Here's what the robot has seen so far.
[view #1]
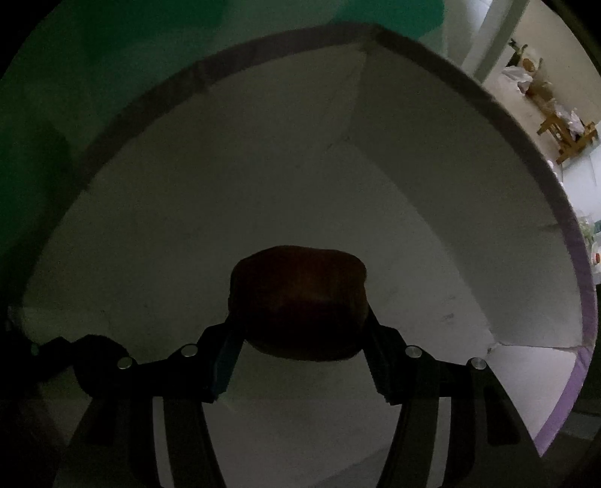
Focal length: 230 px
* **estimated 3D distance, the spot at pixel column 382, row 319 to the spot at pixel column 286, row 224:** 3.8 inches
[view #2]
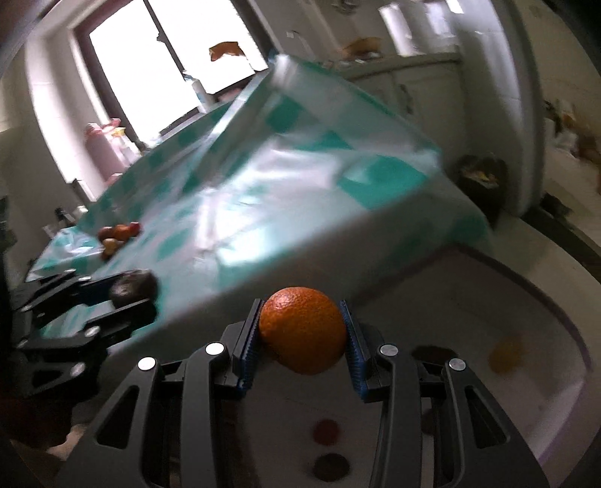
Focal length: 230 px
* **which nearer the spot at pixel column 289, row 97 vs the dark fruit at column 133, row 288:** the dark fruit at column 133, row 288
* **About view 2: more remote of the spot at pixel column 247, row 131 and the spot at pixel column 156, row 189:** the spot at pixel column 156, row 189
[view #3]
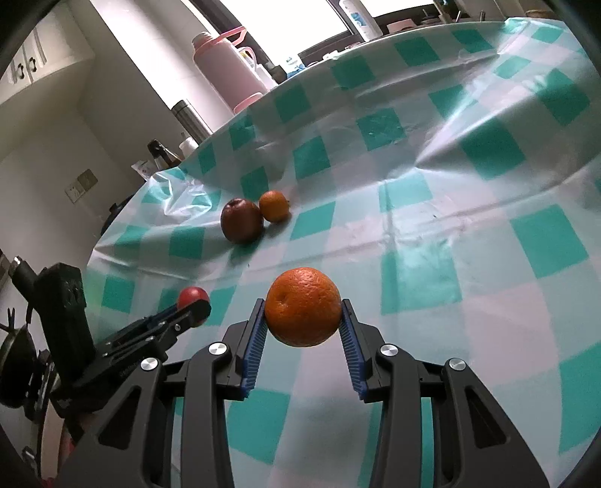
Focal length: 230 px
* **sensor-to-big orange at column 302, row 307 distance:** 3.9 inches
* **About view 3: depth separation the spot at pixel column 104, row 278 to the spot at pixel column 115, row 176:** 20.6 inches
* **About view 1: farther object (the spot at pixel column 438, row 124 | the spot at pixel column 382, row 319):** the spot at pixel column 382, row 319
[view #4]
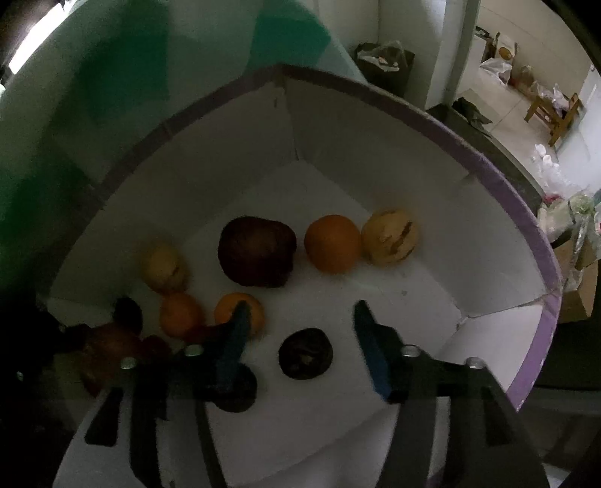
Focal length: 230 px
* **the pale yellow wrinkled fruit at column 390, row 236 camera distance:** 6.0 inches
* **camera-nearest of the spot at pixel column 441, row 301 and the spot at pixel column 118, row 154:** the spot at pixel column 118, row 154
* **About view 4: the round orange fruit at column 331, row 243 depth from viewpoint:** 5.9 inches
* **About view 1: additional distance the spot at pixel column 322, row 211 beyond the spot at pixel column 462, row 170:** 2.5 inches
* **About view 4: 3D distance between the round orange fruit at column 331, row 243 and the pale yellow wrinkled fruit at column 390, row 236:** 1.7 inches
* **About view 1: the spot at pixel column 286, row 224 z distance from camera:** 6.4 inches
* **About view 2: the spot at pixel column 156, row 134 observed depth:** 40.1 inches
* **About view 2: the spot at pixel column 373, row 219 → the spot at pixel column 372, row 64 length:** 30.1 inches
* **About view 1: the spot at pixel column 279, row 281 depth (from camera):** 3.4 inches
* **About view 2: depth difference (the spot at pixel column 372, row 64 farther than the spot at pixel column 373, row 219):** 16.9 inches
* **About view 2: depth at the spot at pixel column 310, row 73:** 10.0 inches
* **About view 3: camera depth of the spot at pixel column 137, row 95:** 22.5 inches
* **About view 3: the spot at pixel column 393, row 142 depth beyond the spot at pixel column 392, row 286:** 4.0 inches
